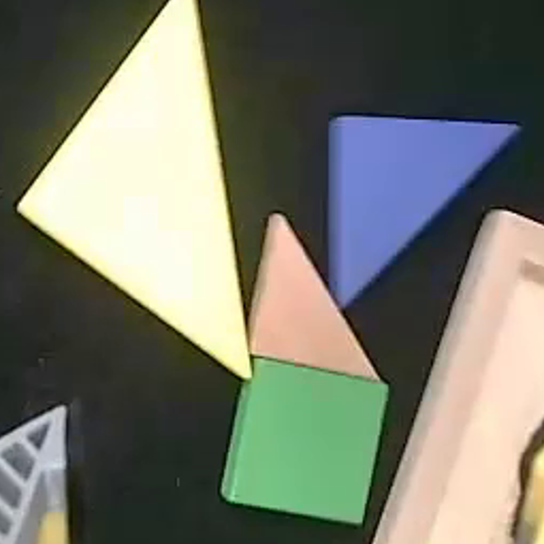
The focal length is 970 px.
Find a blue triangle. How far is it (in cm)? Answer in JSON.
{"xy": [393, 180], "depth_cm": 23.7}
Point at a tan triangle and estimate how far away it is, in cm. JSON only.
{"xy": [297, 310], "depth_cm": 23.7}
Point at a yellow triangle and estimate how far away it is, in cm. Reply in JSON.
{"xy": [148, 180], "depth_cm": 23.4}
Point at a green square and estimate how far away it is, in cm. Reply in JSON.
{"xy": [306, 438], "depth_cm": 23.3}
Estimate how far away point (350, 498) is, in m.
0.235
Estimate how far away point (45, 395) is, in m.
0.231
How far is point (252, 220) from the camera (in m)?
0.238
